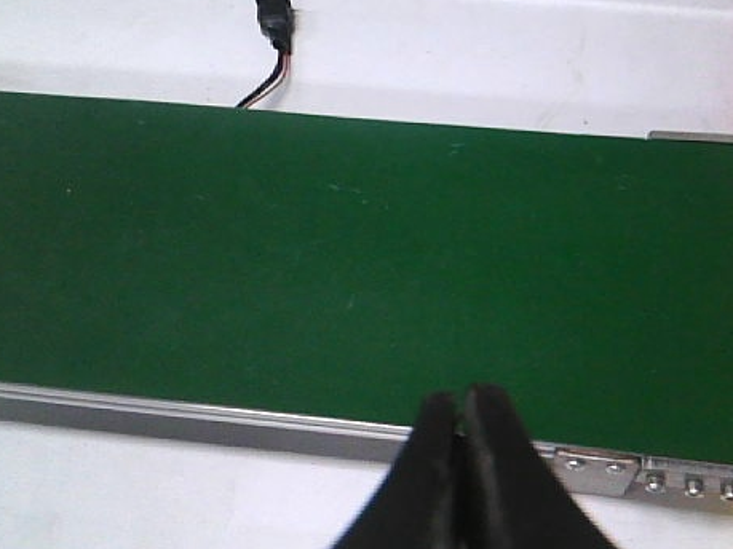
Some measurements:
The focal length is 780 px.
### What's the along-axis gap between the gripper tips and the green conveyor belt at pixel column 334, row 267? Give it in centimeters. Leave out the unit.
22.4

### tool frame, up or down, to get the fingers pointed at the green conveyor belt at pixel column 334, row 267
down

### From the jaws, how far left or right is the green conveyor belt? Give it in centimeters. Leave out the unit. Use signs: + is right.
-6.0

